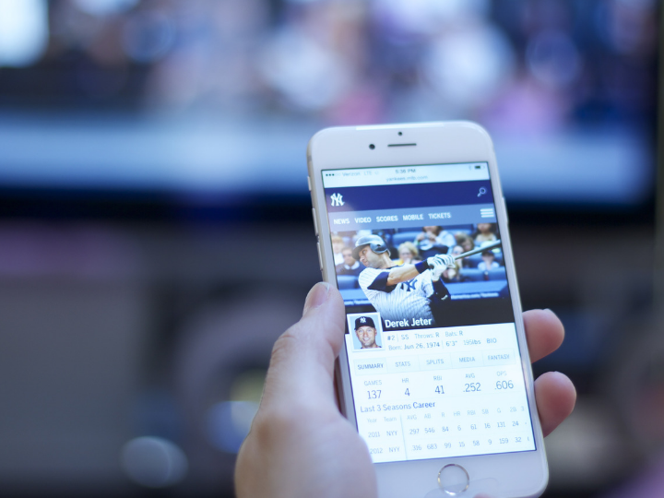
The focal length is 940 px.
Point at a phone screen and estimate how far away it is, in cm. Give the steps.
Pixel: (427, 312)
Endpoints: (397, 168), (457, 456)
Size in pixels = √((457 - 397)² + (456 - 168)²) = 294 px
True size ≈ 10.0 cm
Depth = focal length · true size / size in pixels = 940 · 10.0 / 294 = 32.0 cm
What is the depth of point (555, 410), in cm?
31.6
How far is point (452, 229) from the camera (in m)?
0.330
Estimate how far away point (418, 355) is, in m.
0.313
